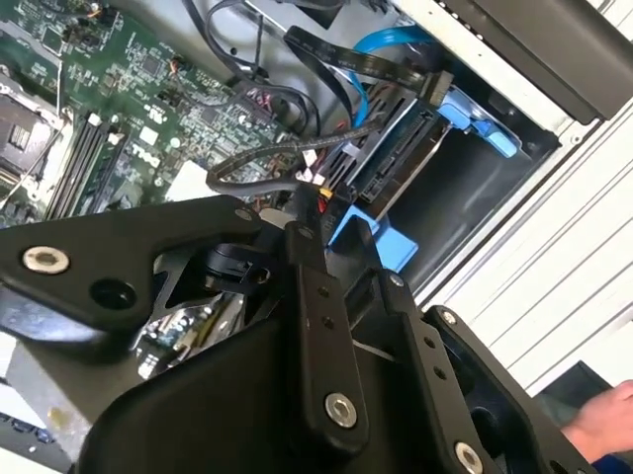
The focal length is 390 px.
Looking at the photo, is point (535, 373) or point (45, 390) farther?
point (535, 373)

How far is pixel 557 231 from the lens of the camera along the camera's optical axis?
37.5 centimetres

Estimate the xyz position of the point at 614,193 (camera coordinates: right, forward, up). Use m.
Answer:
(0.274, 0.355, 0.039)

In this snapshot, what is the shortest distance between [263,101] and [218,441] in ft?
0.974

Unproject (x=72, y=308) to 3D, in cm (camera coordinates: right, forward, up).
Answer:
(-3.8, 6.2, -1.2)

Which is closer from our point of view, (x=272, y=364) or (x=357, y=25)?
(x=272, y=364)

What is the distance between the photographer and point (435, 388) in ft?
0.262

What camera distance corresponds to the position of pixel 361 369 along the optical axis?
0.283ft

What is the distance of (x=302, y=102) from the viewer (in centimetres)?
32.0

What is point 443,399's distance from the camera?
0.256 ft

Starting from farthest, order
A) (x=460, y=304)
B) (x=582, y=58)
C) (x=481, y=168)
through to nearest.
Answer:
(x=460, y=304) → (x=481, y=168) → (x=582, y=58)

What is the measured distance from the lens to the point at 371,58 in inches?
5.90

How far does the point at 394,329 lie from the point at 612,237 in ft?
1.246

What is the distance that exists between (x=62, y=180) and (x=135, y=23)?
154mm

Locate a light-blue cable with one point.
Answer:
[381,44]

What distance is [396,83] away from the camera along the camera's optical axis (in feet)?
0.527

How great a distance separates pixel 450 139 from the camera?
1.031ft

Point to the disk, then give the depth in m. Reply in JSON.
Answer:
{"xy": [396, 163], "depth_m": 0.201}

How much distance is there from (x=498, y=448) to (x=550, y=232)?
1.124ft
